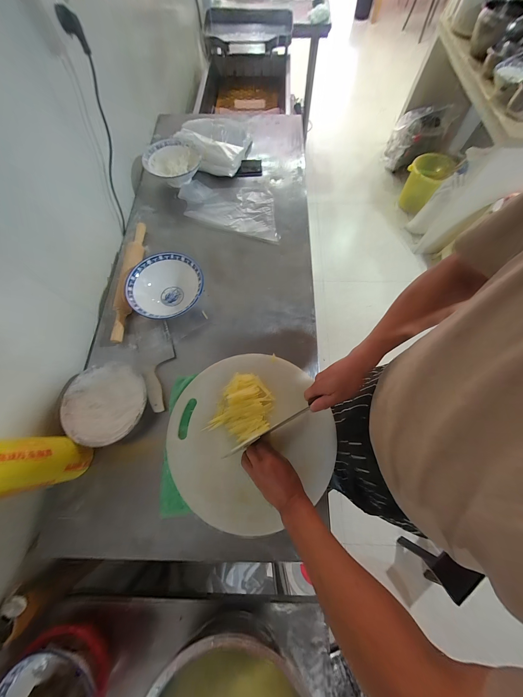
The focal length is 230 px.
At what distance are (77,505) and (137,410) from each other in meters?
0.218

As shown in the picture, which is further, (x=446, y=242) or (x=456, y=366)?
(x=446, y=242)

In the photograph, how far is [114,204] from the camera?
2.231ft

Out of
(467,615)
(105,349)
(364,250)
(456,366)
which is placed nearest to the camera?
(456,366)

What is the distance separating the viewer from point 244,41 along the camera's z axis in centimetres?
129.5

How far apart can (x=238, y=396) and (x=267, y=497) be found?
0.203 metres

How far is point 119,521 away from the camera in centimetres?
46.0

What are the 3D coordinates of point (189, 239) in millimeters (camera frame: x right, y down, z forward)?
(-239, -363, 760)

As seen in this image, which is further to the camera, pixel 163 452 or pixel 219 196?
pixel 219 196

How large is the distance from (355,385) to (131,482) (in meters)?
0.497

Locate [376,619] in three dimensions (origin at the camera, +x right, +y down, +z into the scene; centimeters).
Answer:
(12.3, 29.0, 24.5)

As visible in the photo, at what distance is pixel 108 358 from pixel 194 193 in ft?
2.016

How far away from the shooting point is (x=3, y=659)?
0.420 m

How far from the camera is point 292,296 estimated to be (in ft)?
2.172

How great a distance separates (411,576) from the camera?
41.85 inches

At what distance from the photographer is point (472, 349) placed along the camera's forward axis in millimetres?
237

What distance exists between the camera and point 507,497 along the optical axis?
7.56 inches

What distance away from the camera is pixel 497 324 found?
21.9cm

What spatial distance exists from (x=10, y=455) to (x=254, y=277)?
610mm

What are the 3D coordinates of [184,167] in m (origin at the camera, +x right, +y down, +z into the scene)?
(-0.269, -0.631, 0.799)

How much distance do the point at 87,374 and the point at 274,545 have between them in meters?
0.549

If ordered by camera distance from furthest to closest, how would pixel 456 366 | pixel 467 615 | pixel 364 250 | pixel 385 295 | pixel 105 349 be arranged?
pixel 364 250 > pixel 385 295 > pixel 467 615 > pixel 105 349 > pixel 456 366
